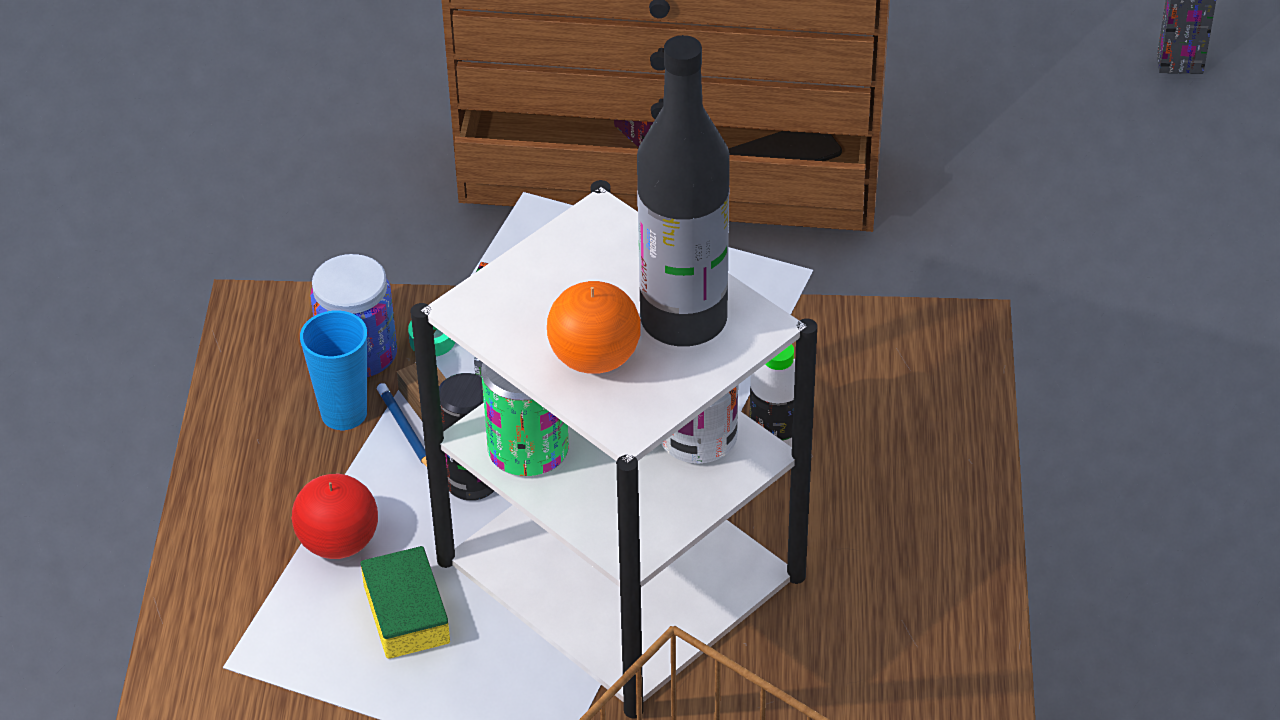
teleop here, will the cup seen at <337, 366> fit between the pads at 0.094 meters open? Yes
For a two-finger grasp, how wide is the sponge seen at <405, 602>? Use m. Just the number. 0.06
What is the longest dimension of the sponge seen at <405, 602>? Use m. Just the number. 0.10
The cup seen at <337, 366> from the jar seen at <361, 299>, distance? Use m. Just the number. 0.09
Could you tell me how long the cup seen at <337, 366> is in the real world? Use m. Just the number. 0.12
